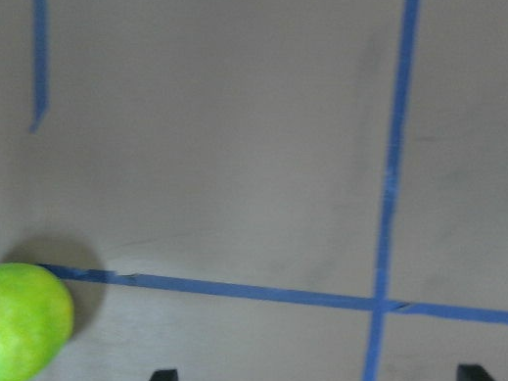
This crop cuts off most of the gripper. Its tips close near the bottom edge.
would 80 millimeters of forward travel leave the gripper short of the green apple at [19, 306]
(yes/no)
yes
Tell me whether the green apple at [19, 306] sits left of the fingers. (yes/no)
yes
